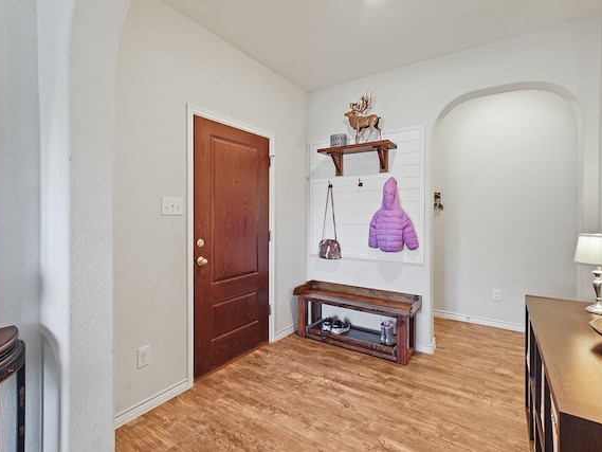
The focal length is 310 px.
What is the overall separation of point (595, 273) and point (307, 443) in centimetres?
181

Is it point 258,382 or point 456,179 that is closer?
point 258,382

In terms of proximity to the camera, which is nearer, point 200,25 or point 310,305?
point 200,25

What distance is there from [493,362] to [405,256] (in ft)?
3.58

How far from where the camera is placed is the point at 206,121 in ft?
7.57

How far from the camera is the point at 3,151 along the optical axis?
3.86 feet

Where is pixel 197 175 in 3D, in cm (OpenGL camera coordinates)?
(-75, 37, -224)

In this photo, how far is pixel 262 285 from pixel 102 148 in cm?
193

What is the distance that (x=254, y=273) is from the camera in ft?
9.16

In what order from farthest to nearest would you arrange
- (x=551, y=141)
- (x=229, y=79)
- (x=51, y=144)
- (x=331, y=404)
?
(x=551, y=141) → (x=229, y=79) → (x=331, y=404) → (x=51, y=144)

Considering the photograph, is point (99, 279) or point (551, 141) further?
point (551, 141)

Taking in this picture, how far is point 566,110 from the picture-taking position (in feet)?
10.3

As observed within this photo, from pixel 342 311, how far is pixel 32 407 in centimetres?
254

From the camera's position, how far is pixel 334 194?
3272mm

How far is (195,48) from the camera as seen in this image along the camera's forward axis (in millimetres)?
2199

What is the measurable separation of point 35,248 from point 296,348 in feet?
7.17

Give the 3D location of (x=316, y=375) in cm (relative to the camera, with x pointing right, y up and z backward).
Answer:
(12, -114, -239)

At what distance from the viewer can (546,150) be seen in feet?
10.6

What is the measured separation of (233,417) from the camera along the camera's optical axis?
6.17 ft

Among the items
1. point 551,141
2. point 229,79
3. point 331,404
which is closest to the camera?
point 331,404

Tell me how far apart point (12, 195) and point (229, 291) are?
1590 millimetres

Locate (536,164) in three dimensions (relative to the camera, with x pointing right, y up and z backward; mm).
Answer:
(2399, 626, -3260)

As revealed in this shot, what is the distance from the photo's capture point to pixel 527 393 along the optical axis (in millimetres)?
1918
